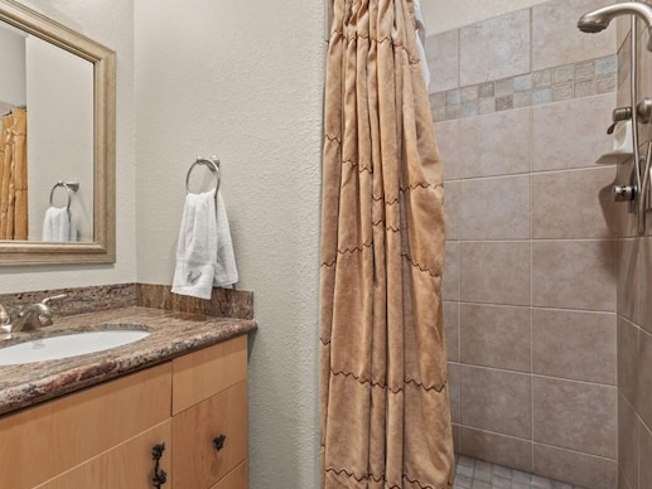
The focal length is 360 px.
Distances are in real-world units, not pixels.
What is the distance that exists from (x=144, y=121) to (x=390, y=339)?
1301mm

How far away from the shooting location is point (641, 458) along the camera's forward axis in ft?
4.11

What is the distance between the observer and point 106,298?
1.38 m

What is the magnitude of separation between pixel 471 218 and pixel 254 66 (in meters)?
1.21

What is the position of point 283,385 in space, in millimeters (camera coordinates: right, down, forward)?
(-147, 476, 1220)

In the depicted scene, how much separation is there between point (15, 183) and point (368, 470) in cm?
143

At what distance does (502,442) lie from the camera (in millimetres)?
1733

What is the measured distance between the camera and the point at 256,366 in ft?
4.13

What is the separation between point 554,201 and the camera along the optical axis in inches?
64.8

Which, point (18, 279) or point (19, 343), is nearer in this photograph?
point (19, 343)

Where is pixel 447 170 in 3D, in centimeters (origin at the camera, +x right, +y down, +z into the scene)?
(61, -37, 187)

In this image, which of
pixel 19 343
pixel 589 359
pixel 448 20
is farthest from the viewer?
pixel 448 20

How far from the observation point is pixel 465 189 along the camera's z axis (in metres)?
1.83

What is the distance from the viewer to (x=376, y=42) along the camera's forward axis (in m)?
1.13

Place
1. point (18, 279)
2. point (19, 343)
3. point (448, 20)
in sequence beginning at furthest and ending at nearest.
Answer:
point (448, 20)
point (18, 279)
point (19, 343)

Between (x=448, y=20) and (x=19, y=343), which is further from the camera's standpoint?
(x=448, y=20)

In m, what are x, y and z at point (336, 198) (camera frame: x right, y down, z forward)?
(0.03, -0.15, 1.16)

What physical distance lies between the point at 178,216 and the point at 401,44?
99 centimetres

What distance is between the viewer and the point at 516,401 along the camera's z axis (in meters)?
1.71

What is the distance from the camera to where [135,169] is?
4.96 ft

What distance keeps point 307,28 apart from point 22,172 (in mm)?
1041

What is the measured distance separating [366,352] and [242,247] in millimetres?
556

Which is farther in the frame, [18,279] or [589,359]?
[589,359]
